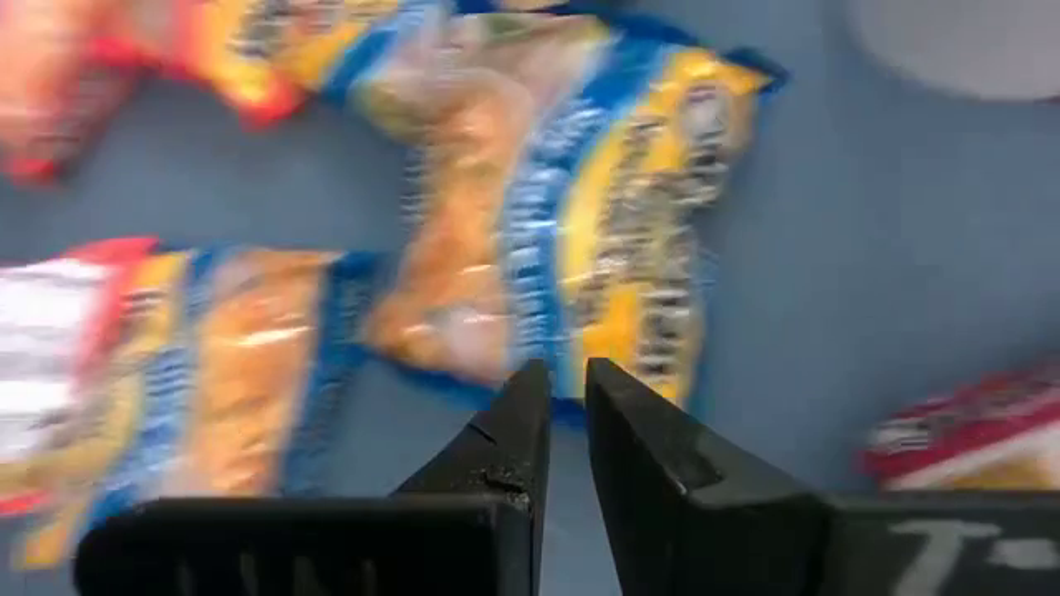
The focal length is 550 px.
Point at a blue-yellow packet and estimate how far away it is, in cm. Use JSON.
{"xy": [237, 356], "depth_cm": 20.1}
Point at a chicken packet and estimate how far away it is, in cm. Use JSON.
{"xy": [587, 134], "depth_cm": 16.8}
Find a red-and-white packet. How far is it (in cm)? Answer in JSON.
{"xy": [973, 439], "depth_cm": 12.5}
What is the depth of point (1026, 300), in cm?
15.4
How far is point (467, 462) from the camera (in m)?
0.07
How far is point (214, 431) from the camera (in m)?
0.19
